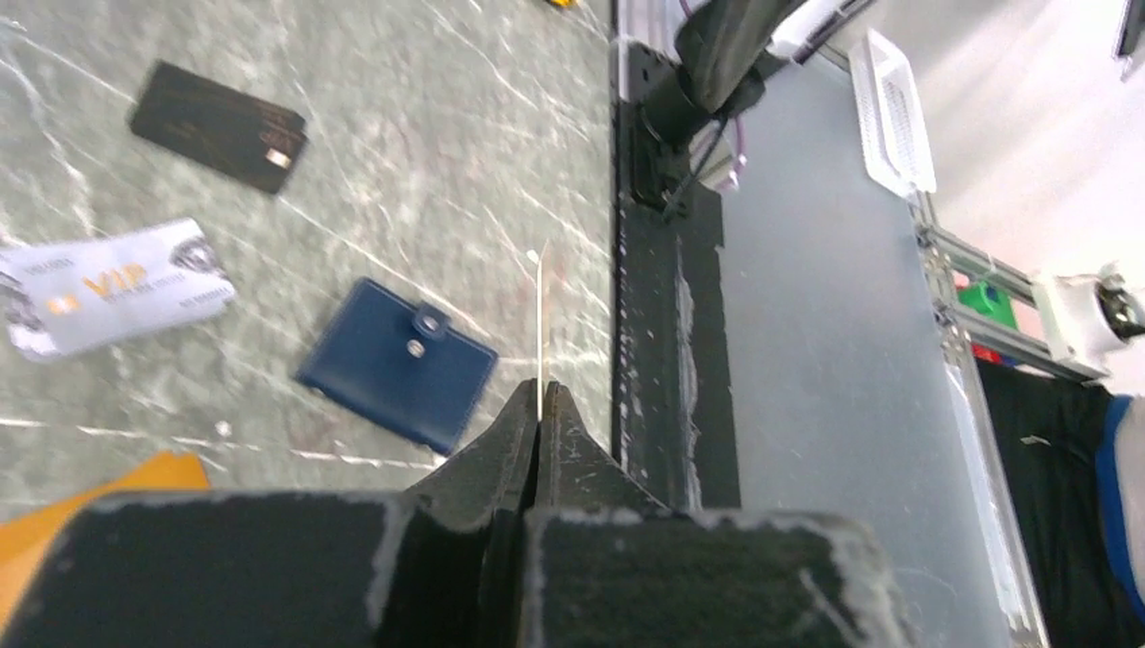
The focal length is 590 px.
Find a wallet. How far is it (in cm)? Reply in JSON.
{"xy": [392, 365], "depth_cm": 36.3}
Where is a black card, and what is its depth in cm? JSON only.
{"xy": [208, 122], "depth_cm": 36.7}
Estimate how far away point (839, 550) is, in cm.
3.3
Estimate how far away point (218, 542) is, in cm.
3.3
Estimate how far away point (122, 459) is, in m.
0.292
